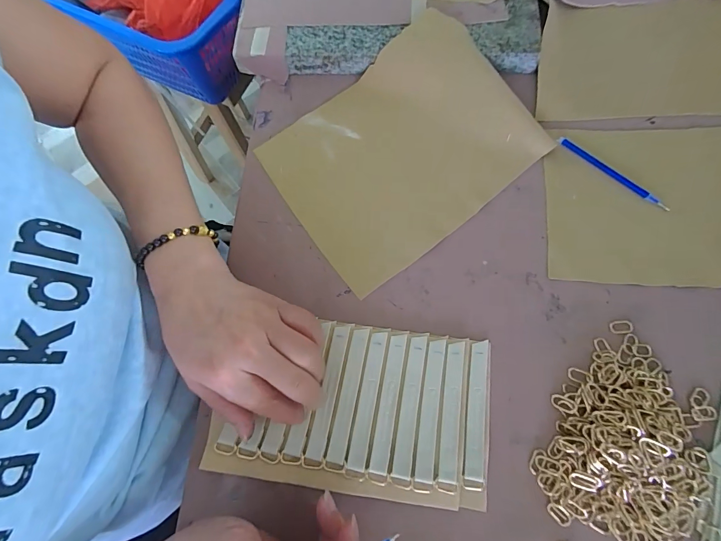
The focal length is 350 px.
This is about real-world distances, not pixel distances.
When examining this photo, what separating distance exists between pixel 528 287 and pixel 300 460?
0.744 feet

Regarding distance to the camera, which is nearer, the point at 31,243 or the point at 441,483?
the point at 31,243

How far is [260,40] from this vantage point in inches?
13.67

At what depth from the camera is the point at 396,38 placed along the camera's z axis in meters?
0.342

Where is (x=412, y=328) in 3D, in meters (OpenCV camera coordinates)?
(0.044, 0.049, 0.291)

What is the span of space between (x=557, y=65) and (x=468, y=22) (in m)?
0.096

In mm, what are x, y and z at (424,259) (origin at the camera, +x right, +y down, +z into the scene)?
(56, -10, 306)

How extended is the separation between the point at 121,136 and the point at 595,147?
1.349 ft

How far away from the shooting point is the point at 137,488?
27.2 centimetres

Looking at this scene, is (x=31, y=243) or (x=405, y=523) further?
(x=405, y=523)

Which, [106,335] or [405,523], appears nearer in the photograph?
[106,335]

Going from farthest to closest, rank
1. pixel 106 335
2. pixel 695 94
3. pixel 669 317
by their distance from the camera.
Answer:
pixel 695 94
pixel 669 317
pixel 106 335

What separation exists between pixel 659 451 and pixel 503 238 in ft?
0.604

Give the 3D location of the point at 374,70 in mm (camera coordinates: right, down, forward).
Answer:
(14, -199, 348)

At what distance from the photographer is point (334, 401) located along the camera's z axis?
276mm

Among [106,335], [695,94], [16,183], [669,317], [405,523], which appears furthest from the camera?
[695,94]

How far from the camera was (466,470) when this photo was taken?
0.257 metres

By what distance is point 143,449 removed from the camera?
26.6cm

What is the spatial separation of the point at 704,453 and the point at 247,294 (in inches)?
13.75

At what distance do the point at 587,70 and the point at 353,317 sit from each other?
1.084ft

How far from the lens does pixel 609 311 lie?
287 millimetres

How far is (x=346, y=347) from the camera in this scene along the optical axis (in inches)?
11.23

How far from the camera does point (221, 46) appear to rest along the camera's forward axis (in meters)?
0.559
